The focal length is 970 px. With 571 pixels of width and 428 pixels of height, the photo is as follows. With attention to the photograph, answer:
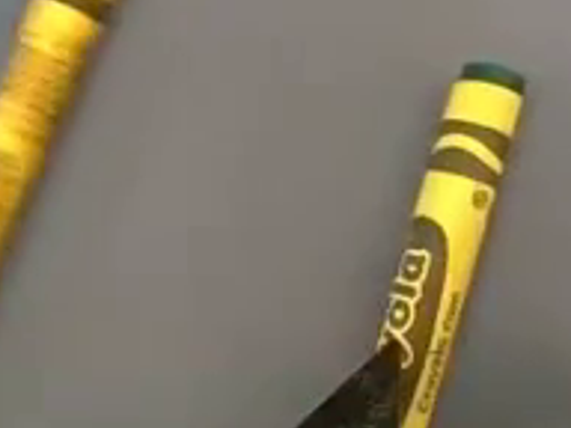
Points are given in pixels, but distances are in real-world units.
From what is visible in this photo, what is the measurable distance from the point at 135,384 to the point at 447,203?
0.148 ft

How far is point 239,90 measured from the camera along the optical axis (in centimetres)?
12.4

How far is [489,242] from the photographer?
116mm

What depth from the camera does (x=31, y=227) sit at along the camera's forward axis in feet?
0.419

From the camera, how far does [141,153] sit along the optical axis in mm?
126

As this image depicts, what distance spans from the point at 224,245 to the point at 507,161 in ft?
0.120

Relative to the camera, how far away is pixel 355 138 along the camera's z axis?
0.395ft

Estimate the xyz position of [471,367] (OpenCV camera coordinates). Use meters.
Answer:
(0.023, 0.018, 0.115)

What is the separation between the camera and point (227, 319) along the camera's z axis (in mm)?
121

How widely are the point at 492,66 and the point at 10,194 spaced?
0.062 m

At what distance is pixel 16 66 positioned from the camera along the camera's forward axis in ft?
0.407

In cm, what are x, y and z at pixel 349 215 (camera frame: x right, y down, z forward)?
(0.8, 0.0, 11.9)

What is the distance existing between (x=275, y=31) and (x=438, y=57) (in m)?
0.021

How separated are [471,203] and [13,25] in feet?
0.215

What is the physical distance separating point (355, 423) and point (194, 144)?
2.22 inches

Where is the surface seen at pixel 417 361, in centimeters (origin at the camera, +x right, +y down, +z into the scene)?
(1.5, 1.7, 10.9)

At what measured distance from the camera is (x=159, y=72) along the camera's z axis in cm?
12.7

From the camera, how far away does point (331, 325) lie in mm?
118
